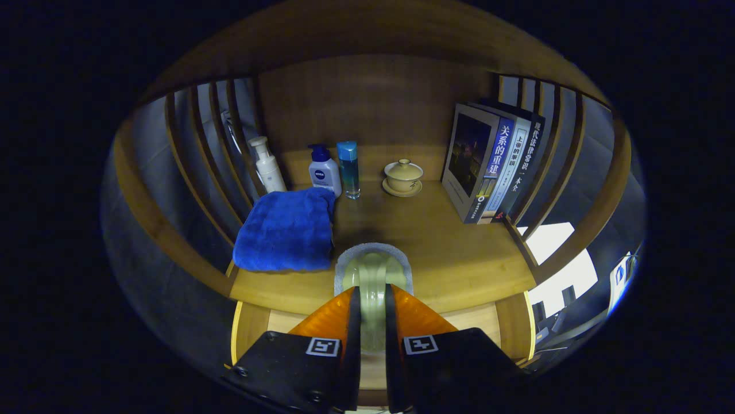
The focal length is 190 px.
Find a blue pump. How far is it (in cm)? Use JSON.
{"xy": [324, 171], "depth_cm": 35.9}
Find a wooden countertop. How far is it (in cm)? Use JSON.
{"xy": [448, 253], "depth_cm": 27.8}
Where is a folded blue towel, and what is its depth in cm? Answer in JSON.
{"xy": [286, 231], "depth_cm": 25.5}
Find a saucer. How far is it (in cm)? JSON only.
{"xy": [403, 194], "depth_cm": 38.9}
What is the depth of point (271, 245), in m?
0.24
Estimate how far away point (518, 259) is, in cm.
24.2
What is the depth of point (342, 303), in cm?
11.2
